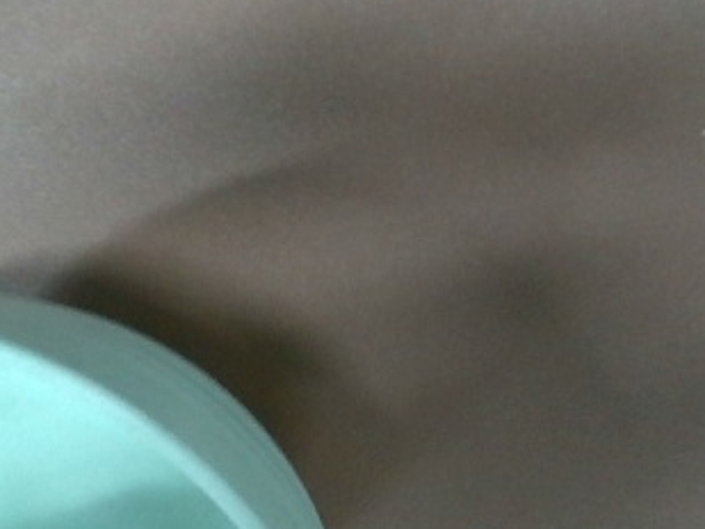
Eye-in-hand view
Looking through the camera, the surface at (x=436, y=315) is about 167mm away.
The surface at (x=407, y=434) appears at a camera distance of 177mm.
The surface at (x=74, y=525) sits 198mm from the camera.
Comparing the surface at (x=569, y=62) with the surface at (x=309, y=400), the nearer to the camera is the surface at (x=569, y=62).
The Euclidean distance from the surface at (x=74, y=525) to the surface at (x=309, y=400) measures 64mm.
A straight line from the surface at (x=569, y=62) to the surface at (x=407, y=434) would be 78mm long.
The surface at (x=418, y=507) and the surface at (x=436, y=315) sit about 44mm from each other.
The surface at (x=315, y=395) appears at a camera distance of 180mm.
